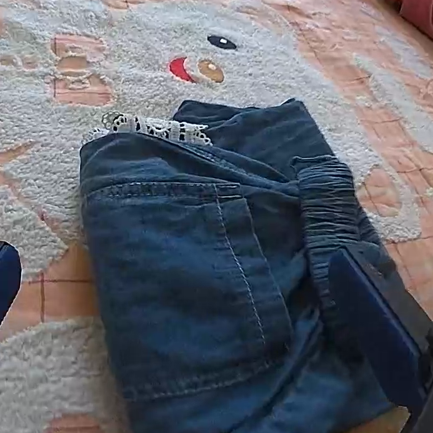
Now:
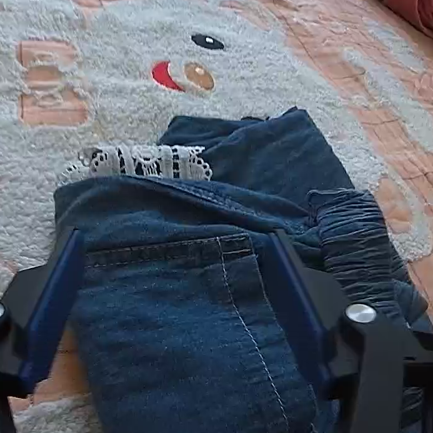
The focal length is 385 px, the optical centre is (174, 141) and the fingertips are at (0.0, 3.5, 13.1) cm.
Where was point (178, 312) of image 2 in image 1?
[178, 240]
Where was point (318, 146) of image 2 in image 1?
[310, 132]
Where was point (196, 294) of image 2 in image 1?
[194, 226]
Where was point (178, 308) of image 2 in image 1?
[177, 237]
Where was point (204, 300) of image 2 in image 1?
[200, 231]
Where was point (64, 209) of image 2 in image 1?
[88, 157]
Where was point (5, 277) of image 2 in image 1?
[30, 219]
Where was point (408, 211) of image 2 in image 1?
[397, 199]
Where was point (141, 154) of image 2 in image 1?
[154, 124]
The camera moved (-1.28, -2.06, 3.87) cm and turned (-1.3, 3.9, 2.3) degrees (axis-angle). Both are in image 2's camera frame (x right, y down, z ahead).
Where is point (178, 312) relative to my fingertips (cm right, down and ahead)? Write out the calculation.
Same point in image 1: (178, 240)
Lens distortion: too large to triangulate
Estimated depth ≈ 13.6 cm
Right of the camera ≈ 0.2 cm
Down from the camera ≈ 6.5 cm
Offset = (right, down, depth) - fingertips = (0.2, 6.5, 13.6) - (0.0, 3.5, 13.1) = (0.2, 3.0, 0.5) cm
Would the fingertips close on that exact spot? no
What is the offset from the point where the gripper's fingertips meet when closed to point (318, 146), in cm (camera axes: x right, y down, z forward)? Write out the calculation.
Same point in image 1: (310, 132)
Lens distortion: small
Without the rotation = (310, 132) rotated by (1.3, -3.9, -2.3) degrees = (281, 119)
Parallax in x = 281 - 318 = -37 px
Pixels from centre = 281 - 174 = 107 px
Depth = (focal length × move right - pixels from centre × move ahead) / parallax = (385 × (-1.28) - 107 × 3.87) / (-37) = (-492.8 - 414.09) / (-37) = -906.89 / (-37) = 24.5 cm
Right of the camera ≈ 9.7 cm
Down from the camera ≈ 0.3 cm
Offset = (right, down, depth) - fingertips = (9.7, 0.3, 24.5) - (0.0, 3.5, 13.1) = (9.7, -3.2, 11.4) cm
Would the fingertips close on that exact spot? no
